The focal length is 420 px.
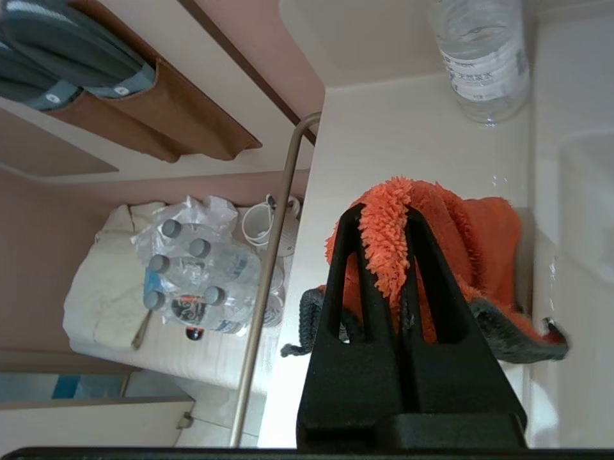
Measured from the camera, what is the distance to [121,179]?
0.985m

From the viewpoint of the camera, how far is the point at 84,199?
1240 millimetres

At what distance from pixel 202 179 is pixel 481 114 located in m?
0.658

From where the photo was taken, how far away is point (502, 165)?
1.176 ft

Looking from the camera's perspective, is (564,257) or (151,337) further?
(151,337)

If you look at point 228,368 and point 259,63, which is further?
point 228,368

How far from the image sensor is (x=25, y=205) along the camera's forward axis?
1175 mm

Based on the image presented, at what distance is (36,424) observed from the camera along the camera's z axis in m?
1.008

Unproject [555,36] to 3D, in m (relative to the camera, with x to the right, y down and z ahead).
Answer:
(0.209, -0.163, 0.332)

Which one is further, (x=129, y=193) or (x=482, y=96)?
(x=129, y=193)

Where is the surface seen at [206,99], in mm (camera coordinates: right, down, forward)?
(-132, -171, 563)

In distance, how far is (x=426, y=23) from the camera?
0.383 metres

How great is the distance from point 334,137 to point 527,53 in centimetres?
20.4

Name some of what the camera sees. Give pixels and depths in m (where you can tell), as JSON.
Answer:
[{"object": "counter", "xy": [395, 140], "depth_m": 0.423}, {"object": "towel", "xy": [485, 242]}, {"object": "metal rail", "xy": [267, 274]}]

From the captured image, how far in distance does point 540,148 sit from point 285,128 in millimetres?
378

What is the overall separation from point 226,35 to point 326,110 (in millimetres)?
137

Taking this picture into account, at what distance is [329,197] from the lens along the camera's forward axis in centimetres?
43.5

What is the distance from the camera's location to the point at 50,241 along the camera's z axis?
48.32 inches
